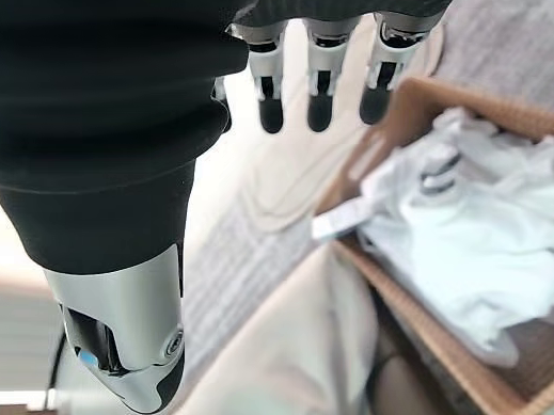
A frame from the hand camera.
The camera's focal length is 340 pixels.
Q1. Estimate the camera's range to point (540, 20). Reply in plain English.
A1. In this image, the depth of point (540, 20) is roughly 63.0 cm.

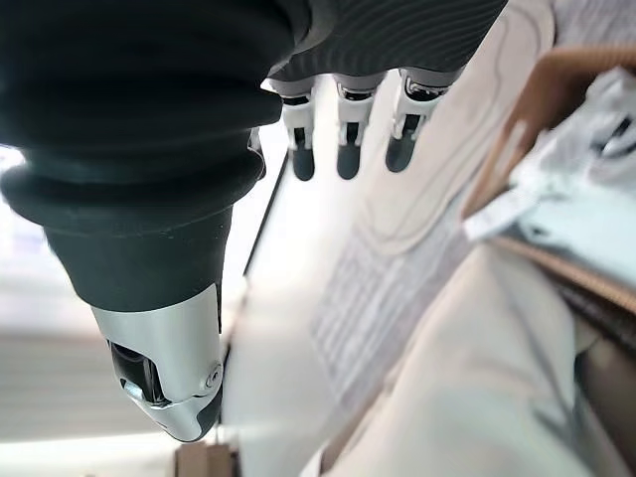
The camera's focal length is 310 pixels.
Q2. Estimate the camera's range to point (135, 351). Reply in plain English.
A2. In this image, the depth of point (135, 351) is roughly 6.6 cm.

